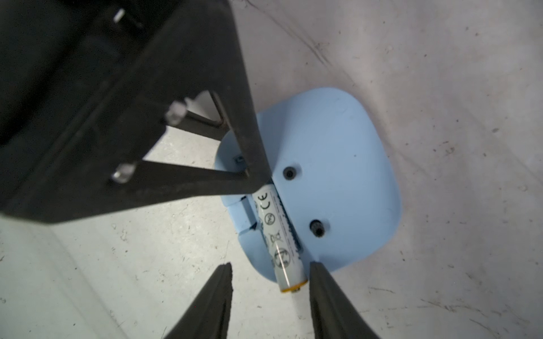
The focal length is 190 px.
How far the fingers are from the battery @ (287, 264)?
It measures 12 mm.

